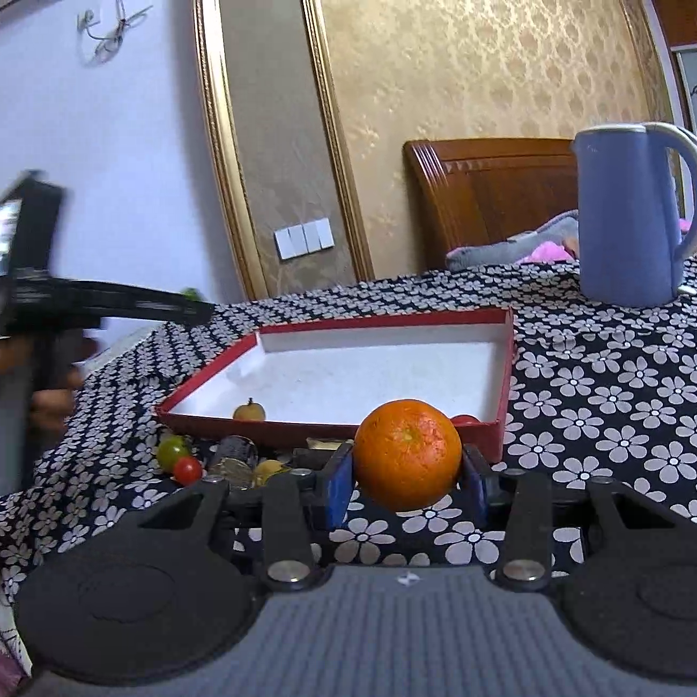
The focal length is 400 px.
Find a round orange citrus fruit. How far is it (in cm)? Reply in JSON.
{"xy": [407, 462], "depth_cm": 11.8}
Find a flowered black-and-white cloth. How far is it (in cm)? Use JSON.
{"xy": [651, 429], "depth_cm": 23.6}
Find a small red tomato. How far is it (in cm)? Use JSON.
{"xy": [188, 469], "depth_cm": 27.0}
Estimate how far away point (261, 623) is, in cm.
4.4
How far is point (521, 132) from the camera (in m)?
1.483
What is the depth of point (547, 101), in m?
1.508
